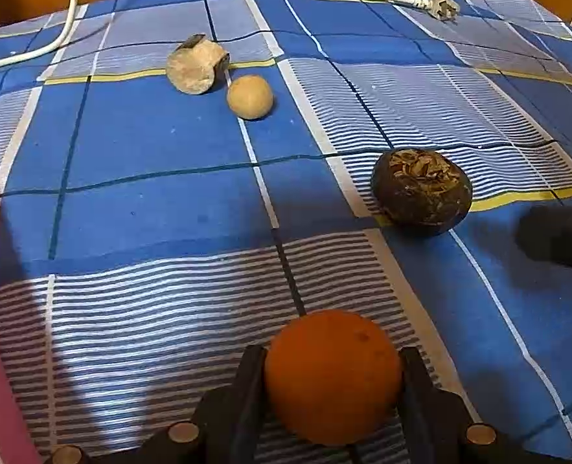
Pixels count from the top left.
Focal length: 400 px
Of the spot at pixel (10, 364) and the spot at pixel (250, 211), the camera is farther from the spot at pixel (250, 211).
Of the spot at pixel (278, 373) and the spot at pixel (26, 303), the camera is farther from the spot at pixel (26, 303).
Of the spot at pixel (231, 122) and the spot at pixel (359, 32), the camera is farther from the spot at pixel (359, 32).
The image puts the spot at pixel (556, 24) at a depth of 0.467m.
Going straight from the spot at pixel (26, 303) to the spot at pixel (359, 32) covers 0.321m.
